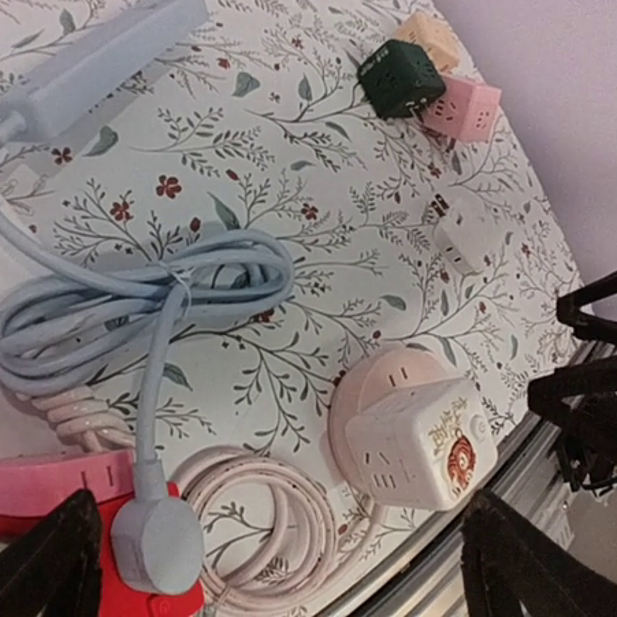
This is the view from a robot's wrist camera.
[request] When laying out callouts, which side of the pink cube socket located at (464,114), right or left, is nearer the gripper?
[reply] left
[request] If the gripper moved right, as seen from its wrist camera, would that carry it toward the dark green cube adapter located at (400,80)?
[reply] yes
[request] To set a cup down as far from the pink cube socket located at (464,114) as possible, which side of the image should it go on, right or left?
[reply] left
